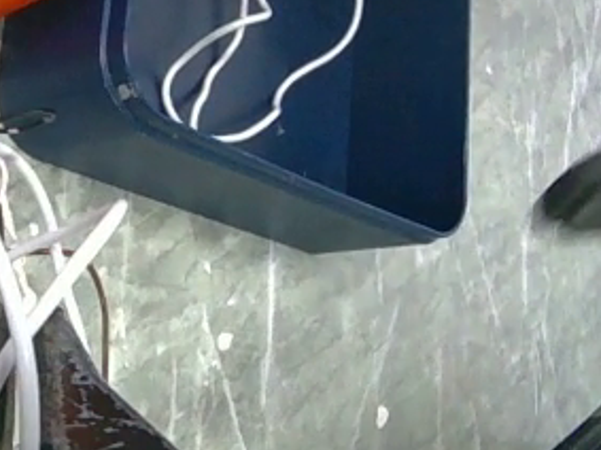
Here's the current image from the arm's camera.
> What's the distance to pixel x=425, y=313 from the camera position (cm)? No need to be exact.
About 47 centimeters
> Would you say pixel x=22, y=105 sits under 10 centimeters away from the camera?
Nope
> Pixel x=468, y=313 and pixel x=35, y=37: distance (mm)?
About 298 millimeters
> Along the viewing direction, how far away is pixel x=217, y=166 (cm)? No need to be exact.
About 28 centimeters
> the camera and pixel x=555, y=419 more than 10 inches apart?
Yep
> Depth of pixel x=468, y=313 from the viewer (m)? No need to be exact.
About 0.50 meters
